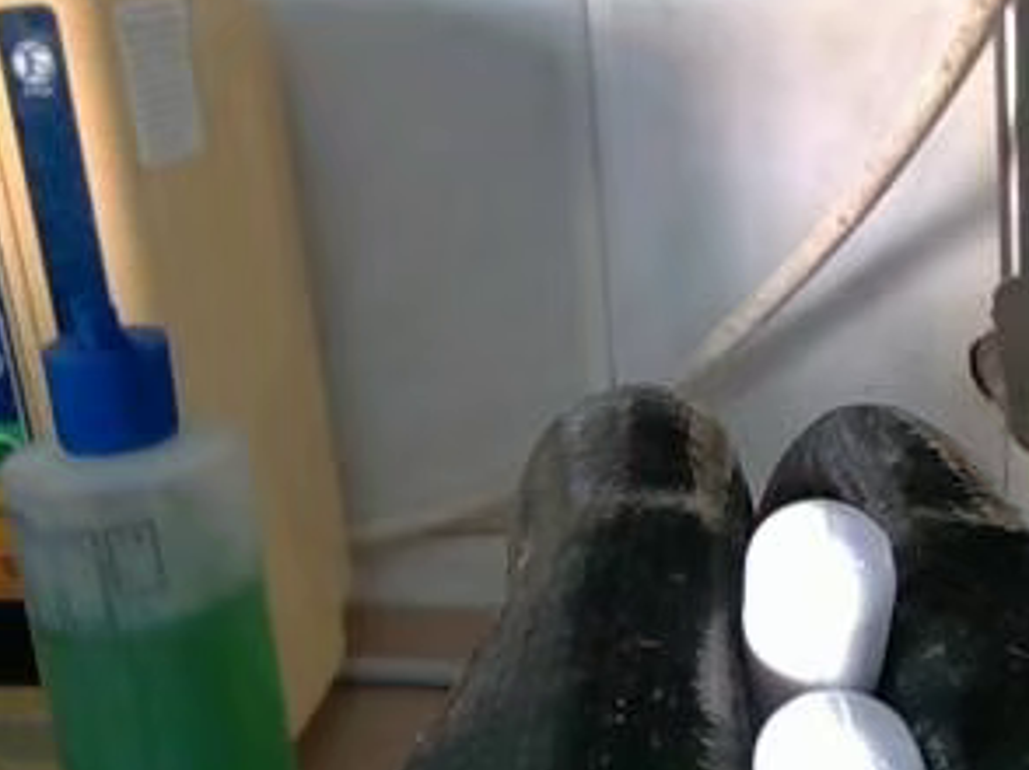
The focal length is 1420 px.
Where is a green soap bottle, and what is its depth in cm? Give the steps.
Position in the image: (131, 509)
Edge pixels: (51, 709), (274, 663)
Apparent size = √((274 - 51)² + (709 - 663)²) = 228 px
True size ≈ 5.6 cm
Distance from the camera = focal length · true size / apparent size = 1420 · 5.6 / 228 = 34.9 cm
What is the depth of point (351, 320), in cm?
59.4
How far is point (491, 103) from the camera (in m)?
0.56
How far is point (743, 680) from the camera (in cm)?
6.9
